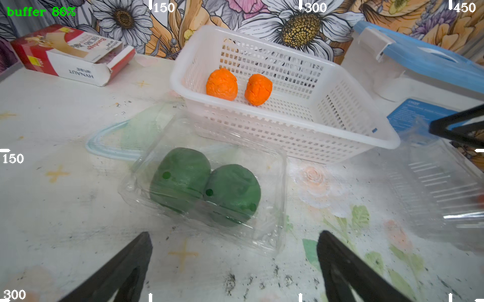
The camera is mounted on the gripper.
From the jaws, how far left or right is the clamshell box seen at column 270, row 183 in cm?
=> right by 5.3
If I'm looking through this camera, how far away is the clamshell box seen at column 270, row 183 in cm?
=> 27.3
